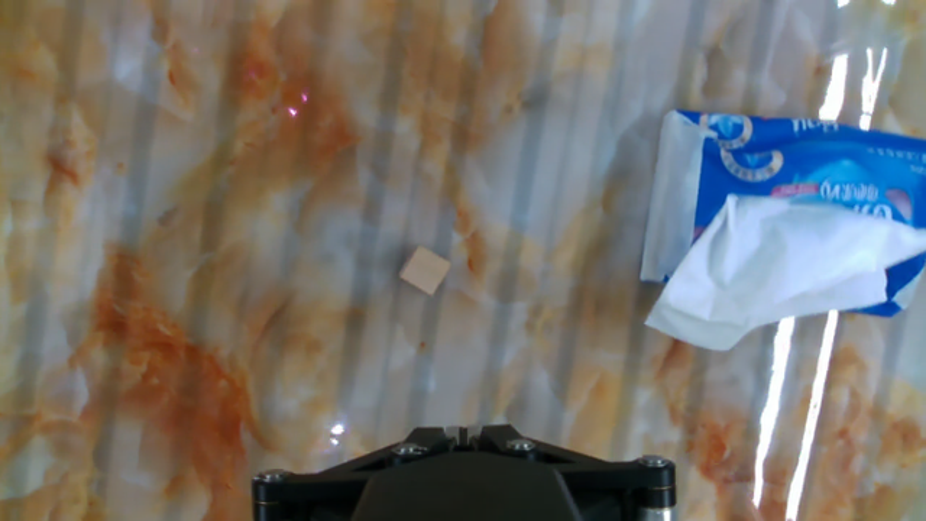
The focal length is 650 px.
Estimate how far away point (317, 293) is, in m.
0.354
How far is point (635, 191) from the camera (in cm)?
37.0
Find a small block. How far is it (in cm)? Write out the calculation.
Position in the image: (426, 268)
Edge pixels: (408, 260), (441, 279)
Size in the image = √((441 − 408)² + (279 − 260)²) = 38 px
Actual size ≈ 2.0 cm
Depth = focal length × actual size / size in the image = 650 × 2.0 / 38 = 34.2 cm
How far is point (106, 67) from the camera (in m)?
0.332
